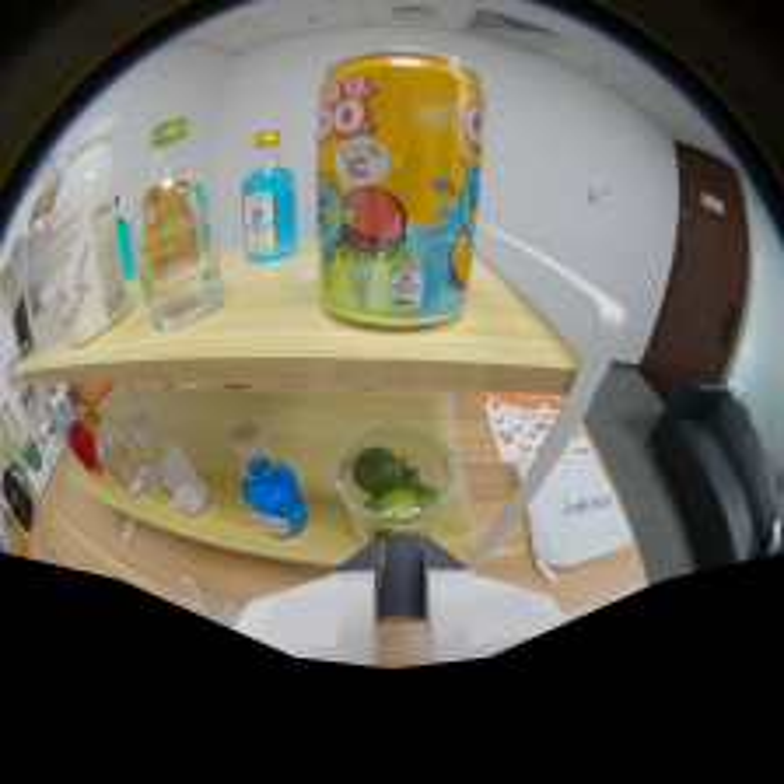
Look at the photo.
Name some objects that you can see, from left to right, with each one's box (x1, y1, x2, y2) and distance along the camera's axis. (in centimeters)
1. clear glass bottle: [130, 413, 206, 514], 17.6 cm
2. clear glass bottle: [133, 116, 224, 329], 8.7 cm
3. blue liquid bottle: [231, 424, 308, 539], 17.4 cm
4. blue liquid bottle: [242, 130, 298, 262], 14.8 cm
5. yellow soda can: [315, 49, 483, 326], 5.7 cm
6. white drawstring bag: [528, 458, 634, 581], 36.3 cm

